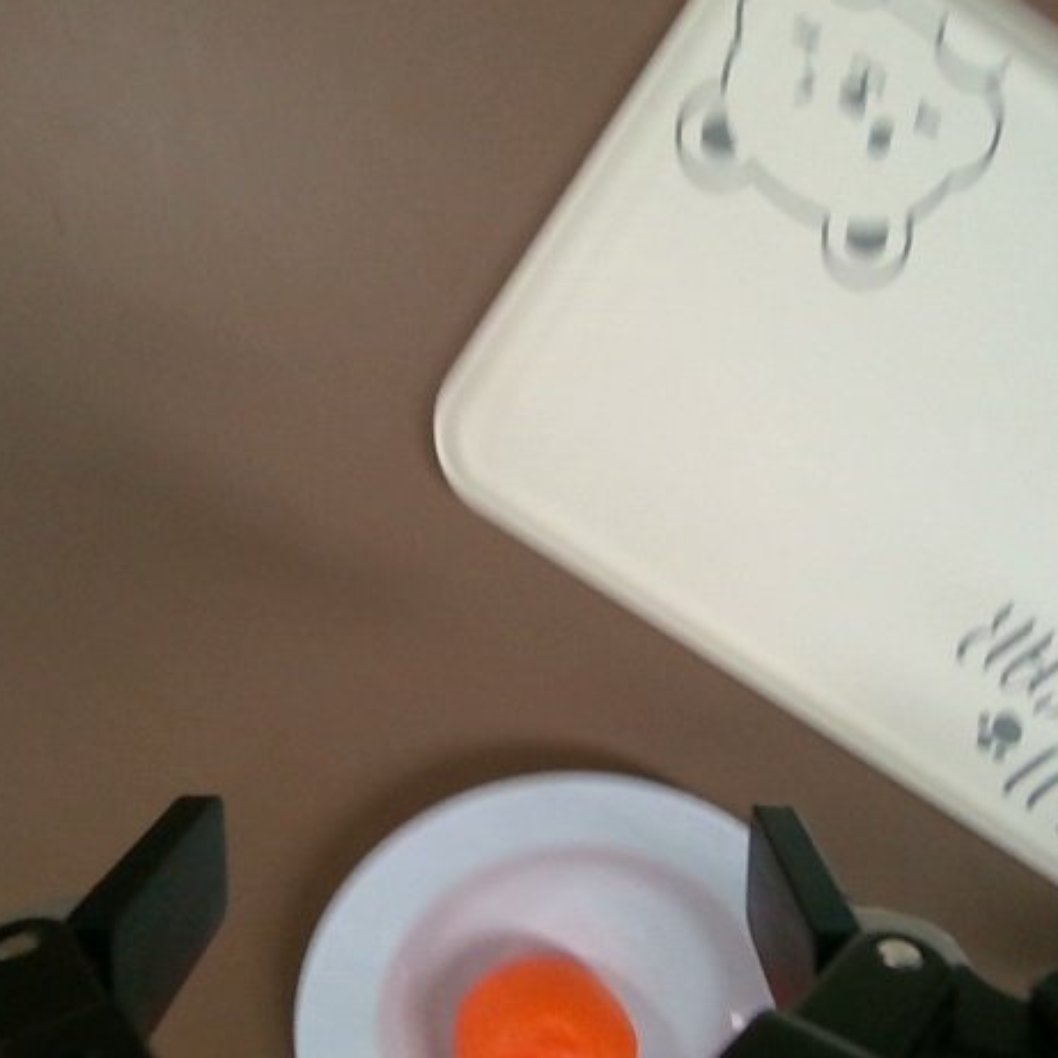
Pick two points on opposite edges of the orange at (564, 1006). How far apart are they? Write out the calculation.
Actual size: about 6.5 cm
Edge pixels: (462, 1006), (620, 1006)
Size in pixels = 620 - 462 = 158 px
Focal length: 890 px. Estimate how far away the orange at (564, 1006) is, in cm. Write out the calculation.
Distance = focal length * actual size / size in pixels = 890 * 6.5 / 158 = 36.6 cm
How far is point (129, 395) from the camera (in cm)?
35.1
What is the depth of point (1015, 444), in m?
0.35
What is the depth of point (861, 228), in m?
0.34
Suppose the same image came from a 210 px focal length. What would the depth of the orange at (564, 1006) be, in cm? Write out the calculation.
Distance = focal length * actual size / size in pixels = 210 * 6.5 / 158 = 8.6 cm
